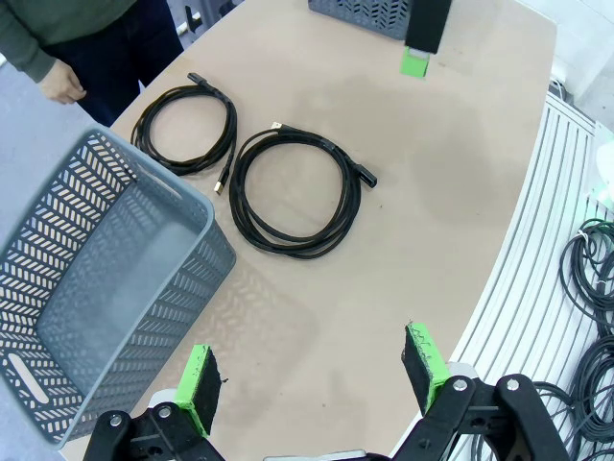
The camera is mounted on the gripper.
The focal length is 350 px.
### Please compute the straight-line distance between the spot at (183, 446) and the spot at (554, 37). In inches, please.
34.3 inches

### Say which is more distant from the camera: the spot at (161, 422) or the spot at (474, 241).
The spot at (474, 241)

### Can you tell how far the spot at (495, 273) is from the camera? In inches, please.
20.9 inches

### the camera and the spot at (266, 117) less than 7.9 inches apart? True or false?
False

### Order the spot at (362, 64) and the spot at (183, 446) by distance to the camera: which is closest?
The spot at (183, 446)

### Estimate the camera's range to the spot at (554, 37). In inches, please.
20.6 inches

